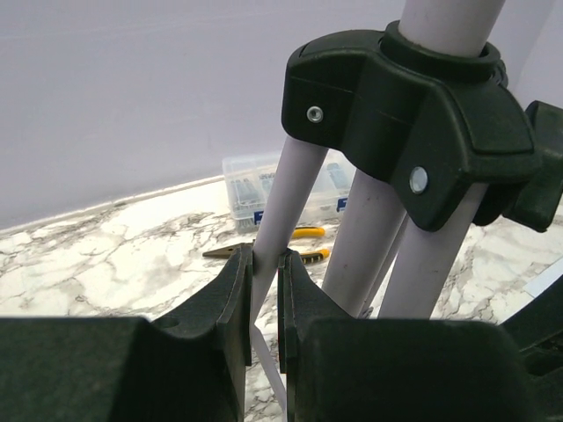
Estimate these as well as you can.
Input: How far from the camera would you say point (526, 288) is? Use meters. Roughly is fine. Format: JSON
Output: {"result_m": 0.42}
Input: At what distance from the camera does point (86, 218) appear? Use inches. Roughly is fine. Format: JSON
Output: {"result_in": 20}
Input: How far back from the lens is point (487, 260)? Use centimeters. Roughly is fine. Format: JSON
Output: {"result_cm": 45}
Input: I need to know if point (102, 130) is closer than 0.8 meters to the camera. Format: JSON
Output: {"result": true}
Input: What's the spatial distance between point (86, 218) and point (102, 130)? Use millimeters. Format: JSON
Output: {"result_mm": 133}
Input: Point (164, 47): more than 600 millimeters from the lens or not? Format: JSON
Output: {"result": false}
